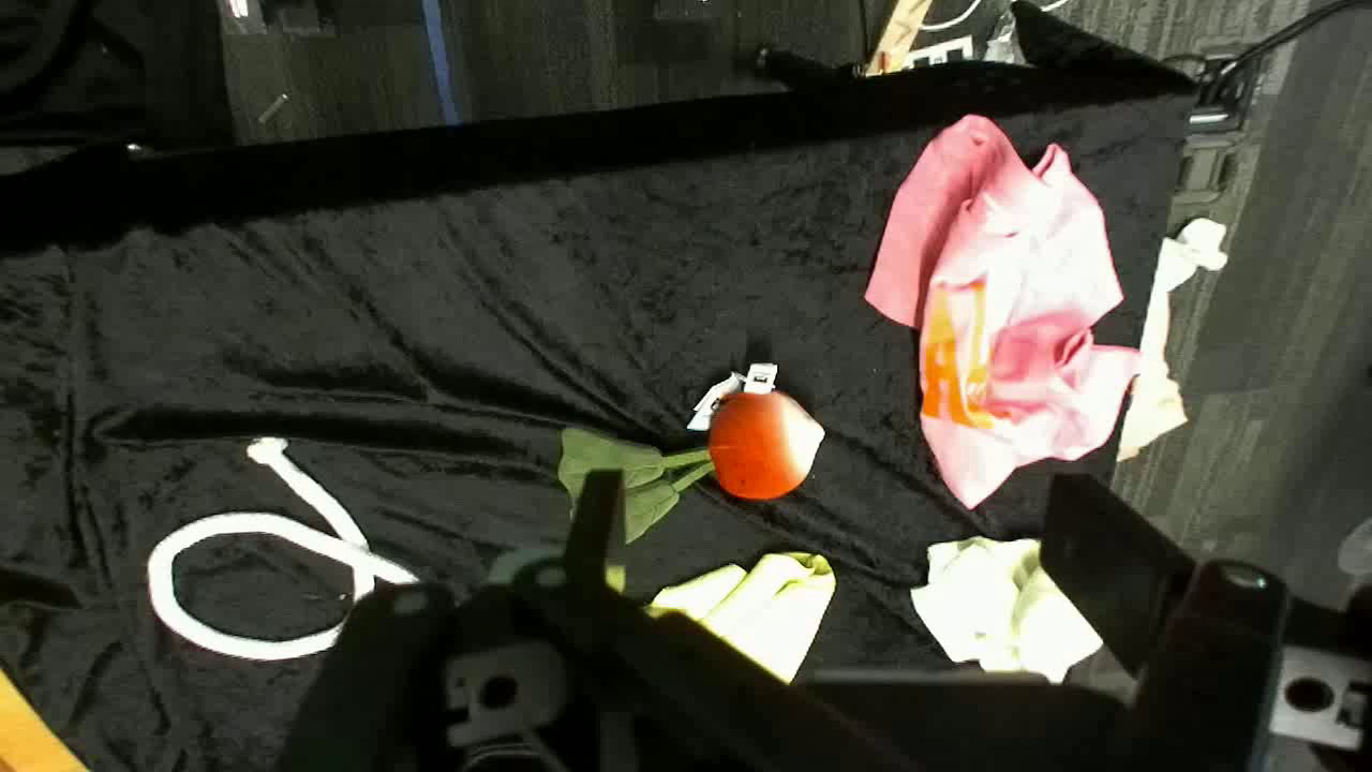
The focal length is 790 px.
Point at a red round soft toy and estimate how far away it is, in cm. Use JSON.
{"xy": [764, 430], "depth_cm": 55.3}
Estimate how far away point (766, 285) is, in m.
0.55
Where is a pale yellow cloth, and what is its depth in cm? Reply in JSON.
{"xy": [1002, 620], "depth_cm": 69.3}
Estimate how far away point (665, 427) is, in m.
0.59
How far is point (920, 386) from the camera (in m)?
0.61
